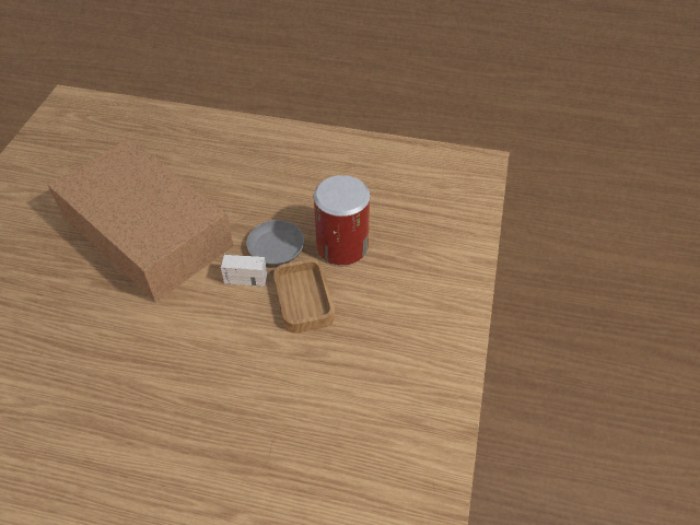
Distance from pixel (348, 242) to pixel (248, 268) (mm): 137
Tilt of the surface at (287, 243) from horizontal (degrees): 0
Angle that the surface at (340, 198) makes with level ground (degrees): 0
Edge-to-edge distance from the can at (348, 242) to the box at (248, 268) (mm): 78
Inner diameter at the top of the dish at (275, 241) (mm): 78
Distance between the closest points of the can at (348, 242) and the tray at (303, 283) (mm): 16
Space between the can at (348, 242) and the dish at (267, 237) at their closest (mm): 17
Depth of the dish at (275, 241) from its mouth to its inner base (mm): 12
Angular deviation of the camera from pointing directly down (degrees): 39
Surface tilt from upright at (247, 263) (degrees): 88
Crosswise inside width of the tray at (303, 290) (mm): 56
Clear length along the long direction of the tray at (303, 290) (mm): 90
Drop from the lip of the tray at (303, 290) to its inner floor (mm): 16
